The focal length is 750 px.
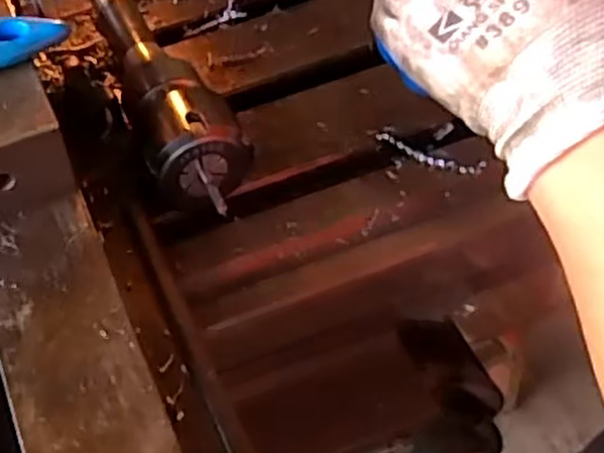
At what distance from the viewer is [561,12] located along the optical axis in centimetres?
30.7

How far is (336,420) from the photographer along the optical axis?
1.362 feet

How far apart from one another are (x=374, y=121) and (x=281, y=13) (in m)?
0.098

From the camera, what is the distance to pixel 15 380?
0.812 ft

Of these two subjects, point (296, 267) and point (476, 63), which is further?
point (296, 267)

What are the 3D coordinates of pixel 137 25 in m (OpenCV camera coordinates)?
(-0.091, -0.110, 0.403)

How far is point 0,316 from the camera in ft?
0.850

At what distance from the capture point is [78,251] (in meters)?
0.276

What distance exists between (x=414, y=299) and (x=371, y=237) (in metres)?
0.057

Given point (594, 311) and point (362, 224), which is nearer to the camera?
point (594, 311)

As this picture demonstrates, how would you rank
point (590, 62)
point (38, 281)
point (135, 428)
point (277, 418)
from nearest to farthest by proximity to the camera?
point (135, 428) → point (38, 281) → point (590, 62) → point (277, 418)

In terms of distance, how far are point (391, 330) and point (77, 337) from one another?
0.710 ft

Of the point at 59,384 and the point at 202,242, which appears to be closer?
the point at 59,384

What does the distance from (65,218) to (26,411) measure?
3.12 inches

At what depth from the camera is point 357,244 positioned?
37.4cm

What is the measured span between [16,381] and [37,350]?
0.013 metres

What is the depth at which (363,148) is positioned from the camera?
1.334 feet

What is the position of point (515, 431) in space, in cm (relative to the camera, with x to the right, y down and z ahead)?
(35.6, 35.4, 138.1)

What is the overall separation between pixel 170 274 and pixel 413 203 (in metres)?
0.127

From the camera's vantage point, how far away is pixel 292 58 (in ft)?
1.424

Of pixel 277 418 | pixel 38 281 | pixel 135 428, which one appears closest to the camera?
pixel 135 428

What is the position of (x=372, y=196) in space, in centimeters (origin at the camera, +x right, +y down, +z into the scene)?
(3.3, -1.5, 39.1)

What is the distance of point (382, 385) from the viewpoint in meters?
0.425
